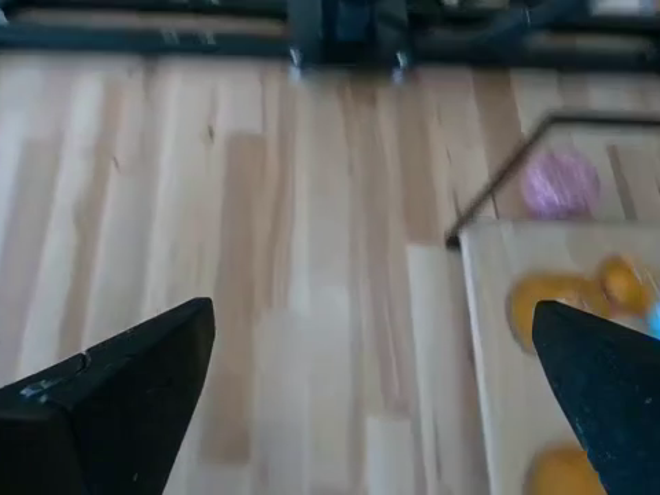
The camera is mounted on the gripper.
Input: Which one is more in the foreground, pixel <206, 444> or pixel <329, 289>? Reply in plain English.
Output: I'd say pixel <206, 444>.
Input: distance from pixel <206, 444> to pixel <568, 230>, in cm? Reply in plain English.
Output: roughly 33.9 centimetres
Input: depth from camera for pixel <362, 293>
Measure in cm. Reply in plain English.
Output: It's roughly 38.5 centimetres from the lens.
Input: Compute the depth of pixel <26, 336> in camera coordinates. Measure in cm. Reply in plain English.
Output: Pixel <26, 336> sits about 35.0 centimetres away.
